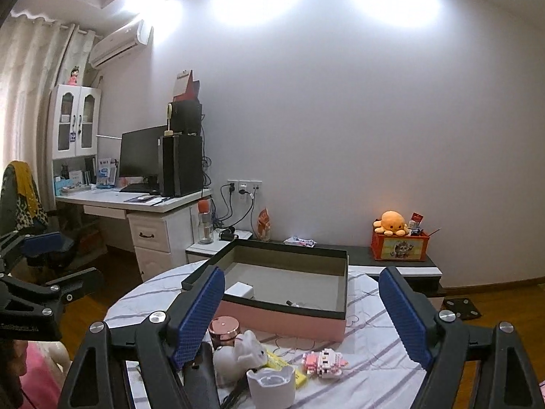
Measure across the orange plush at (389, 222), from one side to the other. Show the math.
Physical size ≈ 14.0 cm
Opposite edges: (389, 211), (389, 236)
Apparent size = 236 - 211 = 25 px
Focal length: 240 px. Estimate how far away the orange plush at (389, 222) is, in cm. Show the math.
Distance = focal length · physical size / apparent size = 240 · 14.0 / 25 = 134.4 cm
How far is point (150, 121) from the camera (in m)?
1.519
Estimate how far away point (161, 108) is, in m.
1.483
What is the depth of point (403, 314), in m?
0.081
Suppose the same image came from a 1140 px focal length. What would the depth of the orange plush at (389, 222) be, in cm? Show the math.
Distance = focal length · physical size / apparent size = 1140 · 14.0 / 25 = 638.4 cm
